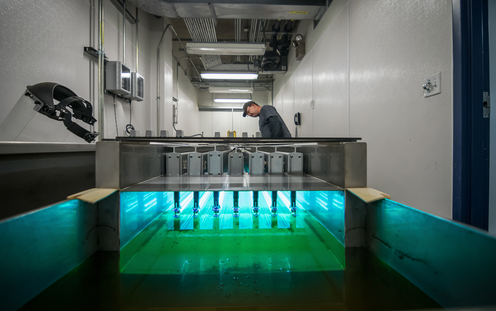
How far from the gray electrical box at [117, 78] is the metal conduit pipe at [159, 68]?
1.23 m
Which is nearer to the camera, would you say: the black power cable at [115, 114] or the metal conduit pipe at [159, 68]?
The black power cable
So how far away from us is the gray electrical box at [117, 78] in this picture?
2.50 m
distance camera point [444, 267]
0.92 m
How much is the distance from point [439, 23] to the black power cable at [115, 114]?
2.91 m
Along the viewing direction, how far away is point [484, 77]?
1.31 m
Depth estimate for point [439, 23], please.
1.43 m
